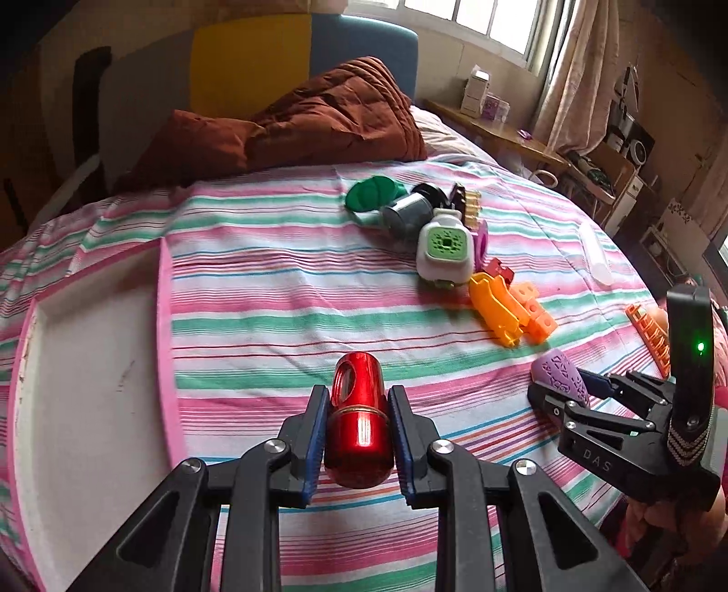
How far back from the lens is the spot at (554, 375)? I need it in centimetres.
17 centimetres.
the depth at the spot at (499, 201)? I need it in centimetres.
39 centimetres.
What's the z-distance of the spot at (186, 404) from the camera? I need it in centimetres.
15 centimetres.
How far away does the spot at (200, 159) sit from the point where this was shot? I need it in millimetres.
285 millimetres.
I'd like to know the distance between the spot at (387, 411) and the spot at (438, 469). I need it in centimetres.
4 centimetres.
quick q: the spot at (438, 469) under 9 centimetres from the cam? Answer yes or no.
Yes.
